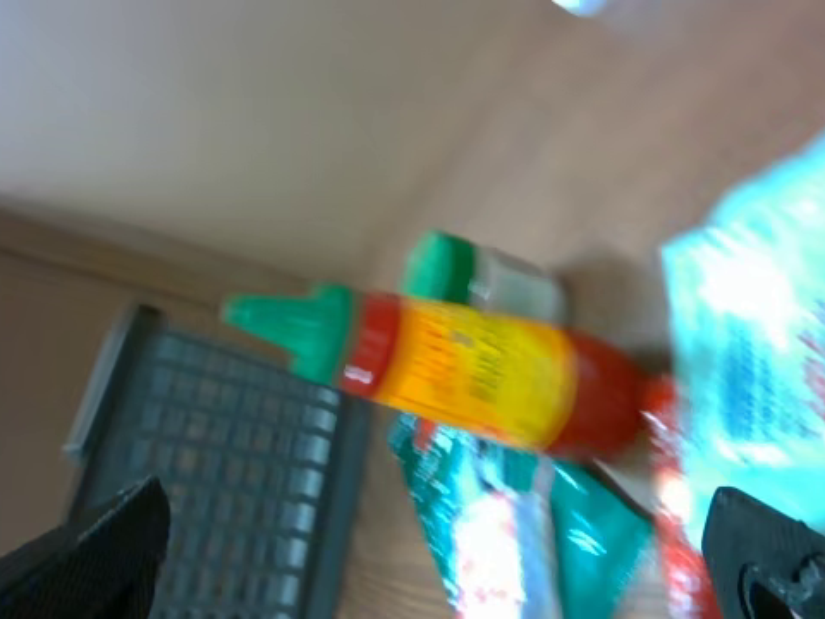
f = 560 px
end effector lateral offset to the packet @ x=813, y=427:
4.0in to the right
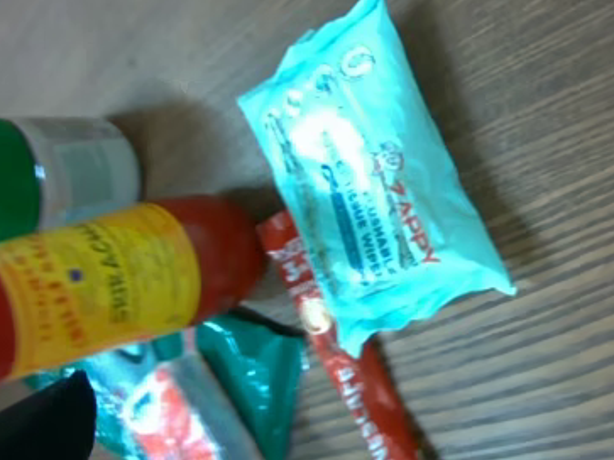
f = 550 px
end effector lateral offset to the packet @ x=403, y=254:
0.6in to the right
